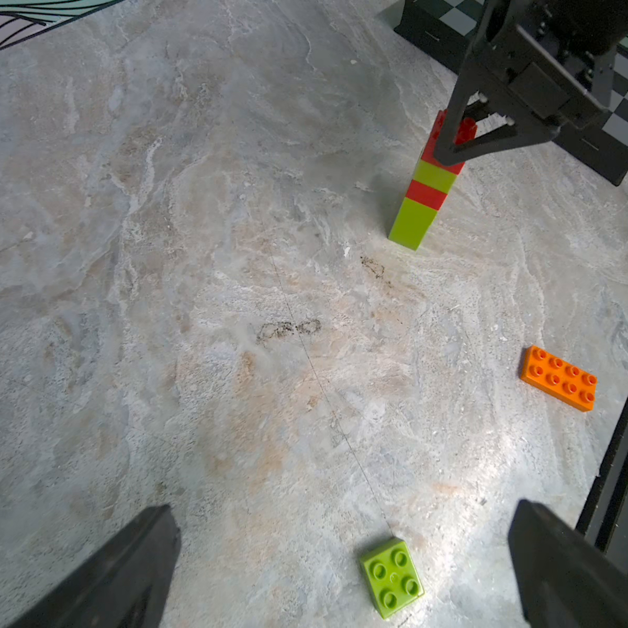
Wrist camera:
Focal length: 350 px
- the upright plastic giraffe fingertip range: 26 cm
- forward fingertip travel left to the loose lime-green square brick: 8 cm
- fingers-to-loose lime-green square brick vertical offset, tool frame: down: 17 cm
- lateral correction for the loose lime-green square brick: right
